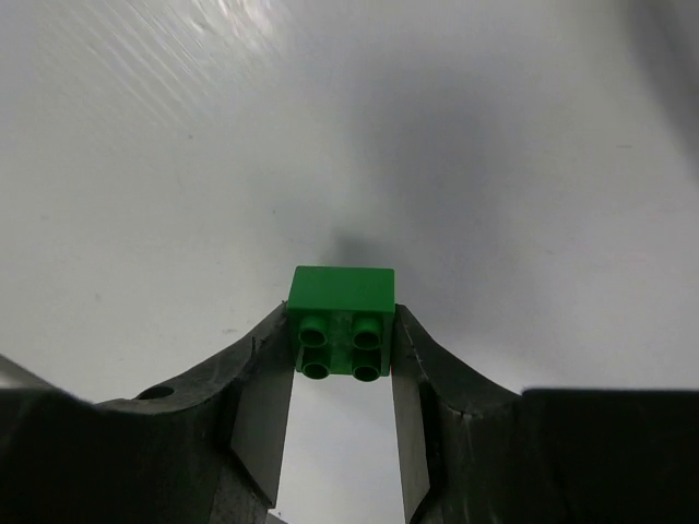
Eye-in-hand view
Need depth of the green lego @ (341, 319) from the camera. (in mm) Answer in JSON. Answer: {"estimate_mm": 129}
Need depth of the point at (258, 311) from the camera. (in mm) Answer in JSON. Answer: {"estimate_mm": 180}
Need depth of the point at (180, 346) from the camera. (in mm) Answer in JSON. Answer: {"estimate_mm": 196}
